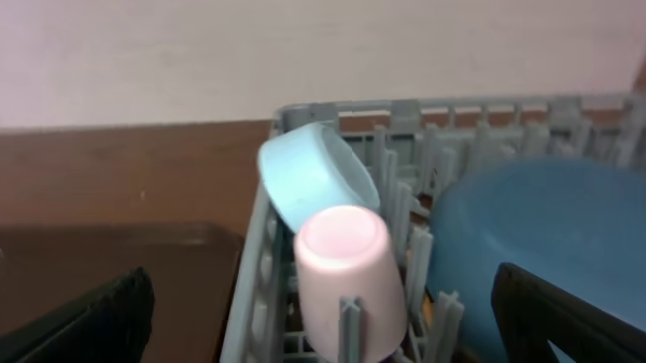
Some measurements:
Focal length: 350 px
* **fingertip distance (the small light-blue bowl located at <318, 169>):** 16.0 centimeters.
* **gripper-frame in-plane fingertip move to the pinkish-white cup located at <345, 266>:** 1.6 centimeters to the right and 5.7 centimeters down.
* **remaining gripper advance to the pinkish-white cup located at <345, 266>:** 7.9 centimeters.
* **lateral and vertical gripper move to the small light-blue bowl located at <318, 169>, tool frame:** 0.2 centimeters to the right and 3.5 centimeters down.
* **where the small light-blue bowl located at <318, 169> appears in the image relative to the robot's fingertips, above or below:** Above.
